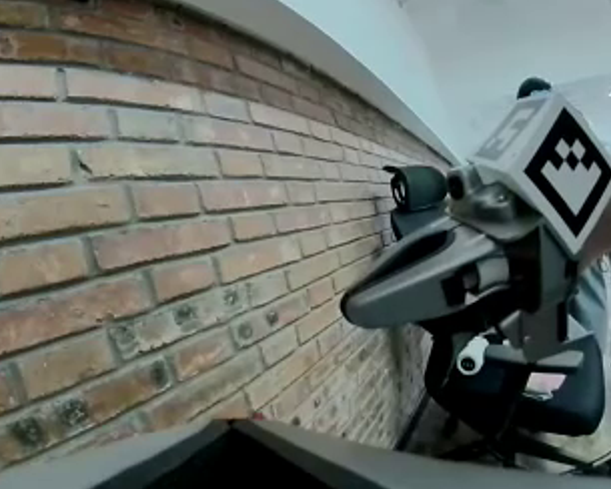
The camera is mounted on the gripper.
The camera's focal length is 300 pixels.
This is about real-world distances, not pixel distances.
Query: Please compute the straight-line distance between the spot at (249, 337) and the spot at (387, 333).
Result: 28.1 in
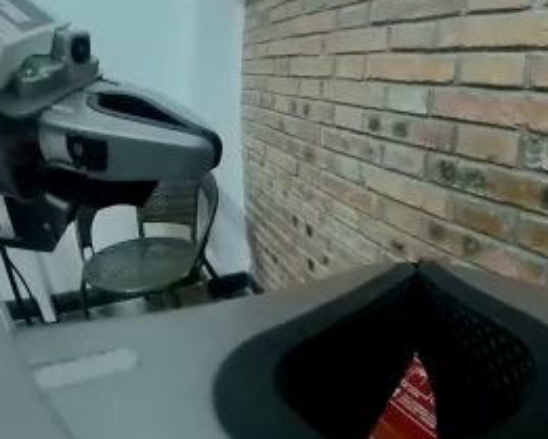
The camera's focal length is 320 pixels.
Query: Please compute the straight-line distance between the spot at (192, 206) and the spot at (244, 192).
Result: 9.7 in
